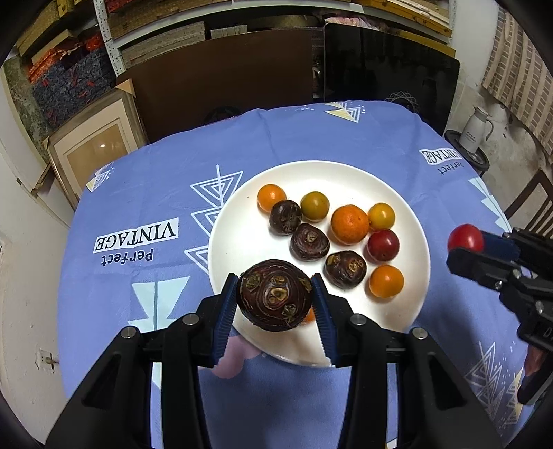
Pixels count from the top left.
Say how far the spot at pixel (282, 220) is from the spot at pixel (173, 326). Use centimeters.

17.7 cm

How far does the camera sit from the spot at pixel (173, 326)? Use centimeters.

7.0 cm

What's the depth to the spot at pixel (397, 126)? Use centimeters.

38.1 cm

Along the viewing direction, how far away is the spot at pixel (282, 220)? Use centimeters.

23.4 cm

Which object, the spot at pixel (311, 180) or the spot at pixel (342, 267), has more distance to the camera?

the spot at pixel (311, 180)

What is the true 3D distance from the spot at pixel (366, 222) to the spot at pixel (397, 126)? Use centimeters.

32.5 cm

